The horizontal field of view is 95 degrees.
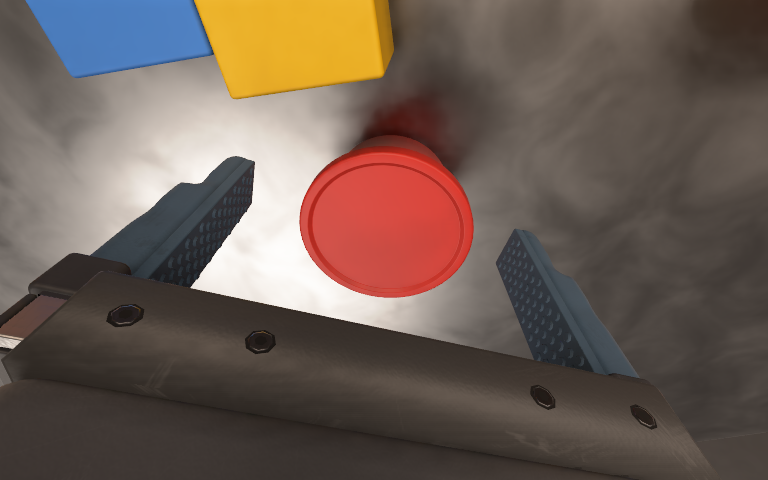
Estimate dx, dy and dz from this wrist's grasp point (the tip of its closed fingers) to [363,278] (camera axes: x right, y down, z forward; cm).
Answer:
(-1.3, 3.4, 6.2)

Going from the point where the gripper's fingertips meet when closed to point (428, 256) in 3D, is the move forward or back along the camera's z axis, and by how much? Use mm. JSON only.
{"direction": "forward", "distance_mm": 48}

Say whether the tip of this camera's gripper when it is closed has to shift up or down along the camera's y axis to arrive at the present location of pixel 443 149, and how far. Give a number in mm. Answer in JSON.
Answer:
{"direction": "up", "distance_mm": 45}

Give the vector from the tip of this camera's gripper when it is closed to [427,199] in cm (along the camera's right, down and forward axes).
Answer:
(2.2, -1.0, 2.7)

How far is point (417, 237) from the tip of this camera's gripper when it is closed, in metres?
0.046

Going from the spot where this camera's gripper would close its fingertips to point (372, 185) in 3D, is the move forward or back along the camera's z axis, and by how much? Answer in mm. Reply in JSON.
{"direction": "forward", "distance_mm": 25}

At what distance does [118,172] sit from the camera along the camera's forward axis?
24.7 centimetres

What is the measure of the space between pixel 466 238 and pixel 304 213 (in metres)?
0.087

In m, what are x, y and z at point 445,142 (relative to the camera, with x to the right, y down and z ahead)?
(0.037, -0.059, 0.216)

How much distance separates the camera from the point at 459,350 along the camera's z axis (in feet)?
0.223

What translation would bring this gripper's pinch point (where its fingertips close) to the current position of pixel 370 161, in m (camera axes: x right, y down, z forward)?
(-0.007, -0.027, 0.016)

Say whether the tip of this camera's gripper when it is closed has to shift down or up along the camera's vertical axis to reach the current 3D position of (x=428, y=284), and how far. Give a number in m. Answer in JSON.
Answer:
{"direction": "down", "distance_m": 0.037}

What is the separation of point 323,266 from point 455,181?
90 mm

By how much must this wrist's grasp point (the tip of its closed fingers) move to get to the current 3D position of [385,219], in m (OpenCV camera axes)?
(0.000, 0.000, 0.036)

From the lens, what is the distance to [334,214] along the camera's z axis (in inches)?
7.45

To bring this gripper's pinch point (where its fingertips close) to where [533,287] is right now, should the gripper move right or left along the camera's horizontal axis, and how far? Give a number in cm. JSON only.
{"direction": "right", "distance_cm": 5.4}

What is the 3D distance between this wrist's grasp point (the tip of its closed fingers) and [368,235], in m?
0.045

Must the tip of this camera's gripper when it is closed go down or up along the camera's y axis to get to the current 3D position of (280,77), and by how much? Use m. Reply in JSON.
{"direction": "up", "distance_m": 0.054}

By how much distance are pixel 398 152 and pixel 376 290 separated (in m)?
0.089

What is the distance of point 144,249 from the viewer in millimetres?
84
